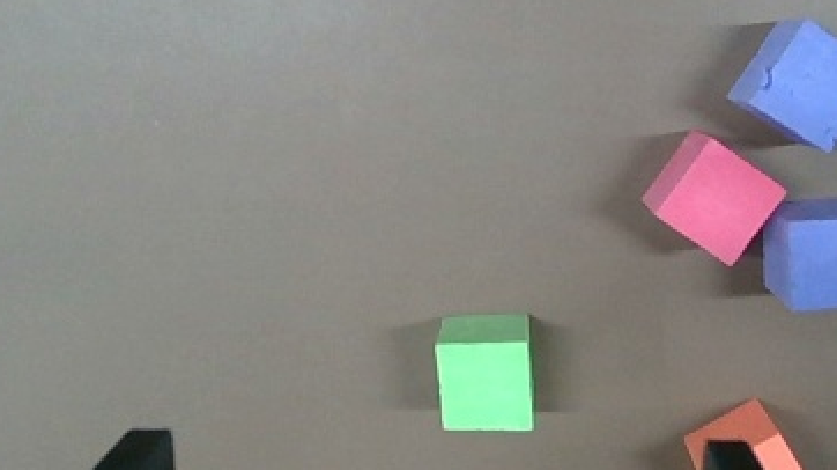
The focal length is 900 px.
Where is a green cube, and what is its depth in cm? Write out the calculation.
Location: (486, 371)
Endpoints: (481, 315), (486, 430)
Size in pixels = √((486 - 481)² + (430 - 315)²) = 115 px
Real size ≈ 7.6 cm
Depth = focal length × real size / size in pixels = 900 × 7.6 / 115 = 59.5 cm
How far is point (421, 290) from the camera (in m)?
0.633
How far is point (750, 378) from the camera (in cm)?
63.6
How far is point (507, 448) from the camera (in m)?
0.646
